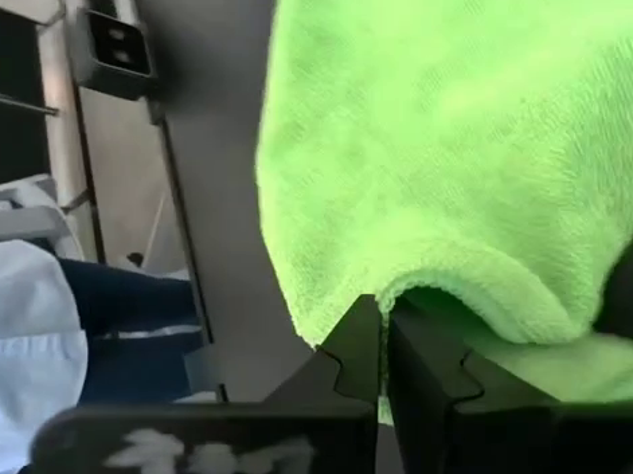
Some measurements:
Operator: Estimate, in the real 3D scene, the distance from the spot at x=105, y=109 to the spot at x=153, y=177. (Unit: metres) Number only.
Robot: 0.539
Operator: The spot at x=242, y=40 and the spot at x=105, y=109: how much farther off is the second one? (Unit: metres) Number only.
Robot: 1.752
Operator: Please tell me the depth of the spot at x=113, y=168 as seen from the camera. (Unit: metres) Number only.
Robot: 1.957
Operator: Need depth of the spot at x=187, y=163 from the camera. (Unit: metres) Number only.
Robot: 0.295
